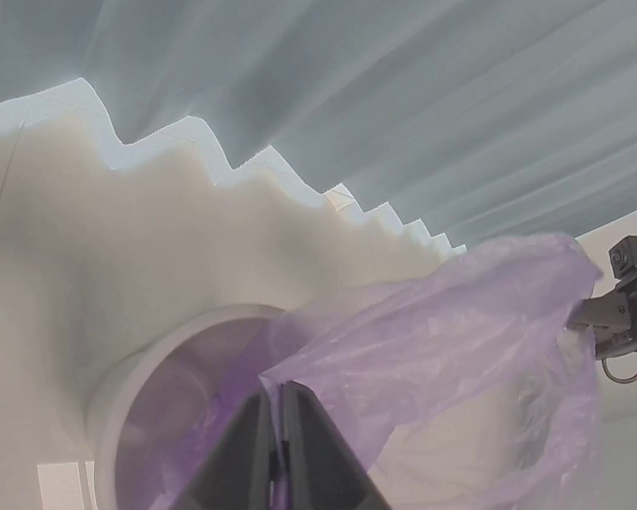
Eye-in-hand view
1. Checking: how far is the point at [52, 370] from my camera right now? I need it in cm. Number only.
27.5
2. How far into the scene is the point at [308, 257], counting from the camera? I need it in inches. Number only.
26.1
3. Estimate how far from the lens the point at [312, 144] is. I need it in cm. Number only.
60.3
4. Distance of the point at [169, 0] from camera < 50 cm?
Yes.
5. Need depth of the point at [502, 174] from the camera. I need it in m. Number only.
0.769
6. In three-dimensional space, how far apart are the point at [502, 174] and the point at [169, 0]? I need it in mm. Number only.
837
